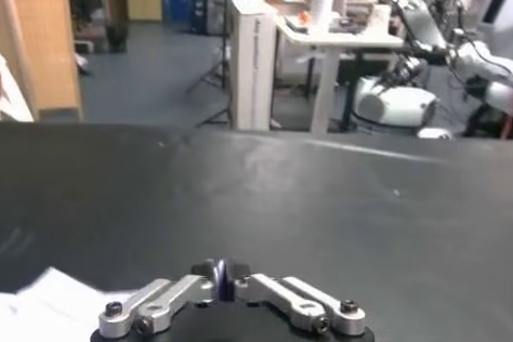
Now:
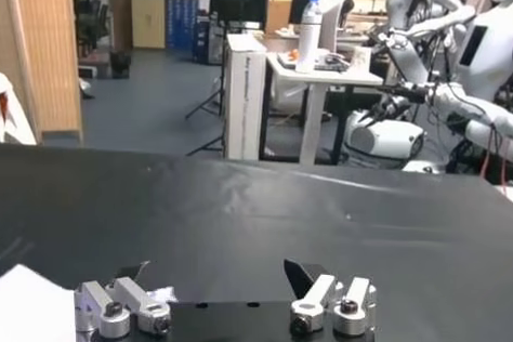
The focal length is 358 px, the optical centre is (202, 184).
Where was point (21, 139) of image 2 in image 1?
[17, 117]
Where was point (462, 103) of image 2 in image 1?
[487, 64]
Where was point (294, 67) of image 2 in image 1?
[307, 31]
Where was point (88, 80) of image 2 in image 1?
[84, 56]
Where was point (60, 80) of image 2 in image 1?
[55, 55]
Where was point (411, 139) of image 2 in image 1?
[423, 106]
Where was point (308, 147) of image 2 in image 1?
[320, 116]
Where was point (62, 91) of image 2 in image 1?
[58, 66]
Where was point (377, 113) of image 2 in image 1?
[390, 79]
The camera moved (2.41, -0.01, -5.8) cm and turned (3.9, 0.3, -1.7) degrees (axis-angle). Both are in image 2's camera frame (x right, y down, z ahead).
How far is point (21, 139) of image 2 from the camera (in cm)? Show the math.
Match in image 1: (17, 117)
Lens distortion: small
With the camera's turn undone = (17, 117) rotated by (-3.9, -0.3, 1.7) degrees = (18, 136)
Shift in x = 18 - 21 = -3 px, too small to triangulate
Depth by eye ≈ 123.1 cm
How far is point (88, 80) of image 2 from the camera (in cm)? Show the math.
Match in image 1: (84, 56)
Lens distortion: small
With the camera's turn undone = (84, 56) rotated by (-3.9, -0.3, 1.7) degrees = (88, 79)
Shift in y = 79 - 80 = -1 px, too small to triangulate
Depth by eye ≈ 467.8 cm
